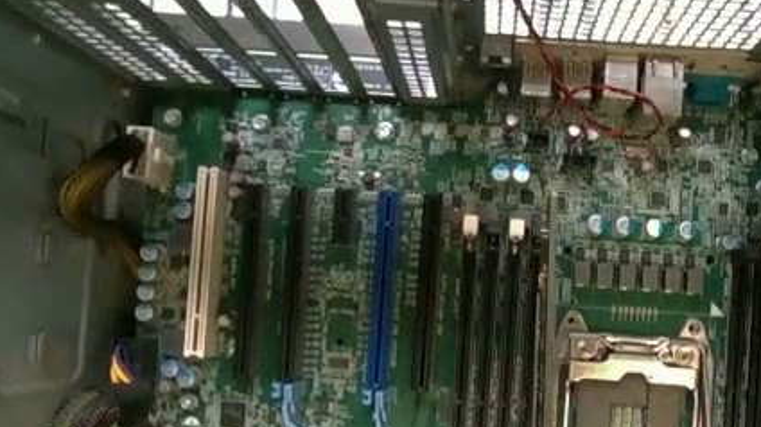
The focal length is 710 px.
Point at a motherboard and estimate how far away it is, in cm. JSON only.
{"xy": [404, 309], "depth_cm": 32.7}
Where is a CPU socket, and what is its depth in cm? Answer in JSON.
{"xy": [636, 417], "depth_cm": 32.4}
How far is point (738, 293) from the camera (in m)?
0.323
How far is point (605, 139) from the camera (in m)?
0.329
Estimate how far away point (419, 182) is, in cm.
32.9
